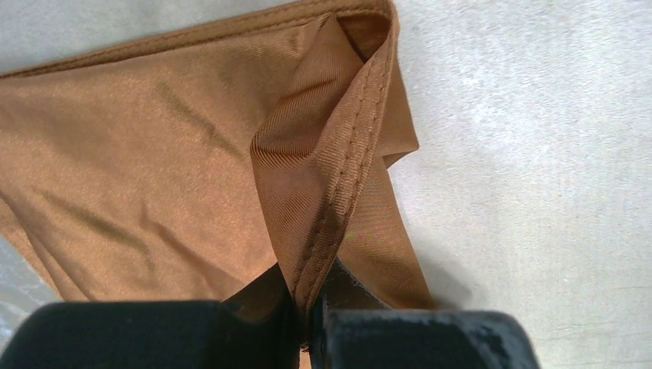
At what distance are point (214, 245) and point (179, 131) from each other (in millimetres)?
61

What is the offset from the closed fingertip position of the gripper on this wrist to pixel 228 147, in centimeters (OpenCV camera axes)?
(-3.7, -4.3, -0.5)

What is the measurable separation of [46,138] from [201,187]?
6.6 cm

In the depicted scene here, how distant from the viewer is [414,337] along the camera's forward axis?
3.3 cm

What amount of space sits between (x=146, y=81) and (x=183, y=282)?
10.8 cm

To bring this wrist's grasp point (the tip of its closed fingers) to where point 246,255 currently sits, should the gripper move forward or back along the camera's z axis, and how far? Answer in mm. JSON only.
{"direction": "forward", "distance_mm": 22}

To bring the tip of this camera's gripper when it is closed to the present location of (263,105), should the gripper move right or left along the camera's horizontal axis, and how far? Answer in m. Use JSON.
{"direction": "left", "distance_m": 0.020}

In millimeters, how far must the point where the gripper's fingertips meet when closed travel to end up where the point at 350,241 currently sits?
20

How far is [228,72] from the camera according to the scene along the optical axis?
129 millimetres

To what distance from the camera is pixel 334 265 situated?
0.105 metres

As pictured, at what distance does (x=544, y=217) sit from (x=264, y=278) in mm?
157

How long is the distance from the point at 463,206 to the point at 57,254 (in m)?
0.206

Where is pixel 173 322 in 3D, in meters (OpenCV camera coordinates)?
(-0.016, 0.014, 0.033)

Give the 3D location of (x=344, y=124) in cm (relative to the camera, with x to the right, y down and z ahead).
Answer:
(0.3, -1.6, 8.3)

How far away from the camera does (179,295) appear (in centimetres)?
18.4

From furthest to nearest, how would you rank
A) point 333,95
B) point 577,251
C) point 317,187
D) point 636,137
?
point 577,251
point 636,137
point 333,95
point 317,187

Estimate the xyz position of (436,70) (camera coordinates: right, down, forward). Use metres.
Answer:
(0.044, -0.049, 0.136)

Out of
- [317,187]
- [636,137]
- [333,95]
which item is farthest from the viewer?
[636,137]

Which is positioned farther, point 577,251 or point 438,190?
point 577,251

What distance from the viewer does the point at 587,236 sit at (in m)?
0.185

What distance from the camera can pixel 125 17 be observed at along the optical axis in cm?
11.9

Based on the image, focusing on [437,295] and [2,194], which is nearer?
[2,194]

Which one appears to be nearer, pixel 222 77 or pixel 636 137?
pixel 222 77

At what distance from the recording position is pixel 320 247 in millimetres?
85

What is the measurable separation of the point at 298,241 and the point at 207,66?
0.083 m

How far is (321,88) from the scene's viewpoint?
0.378 ft

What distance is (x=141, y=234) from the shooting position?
0.165 metres
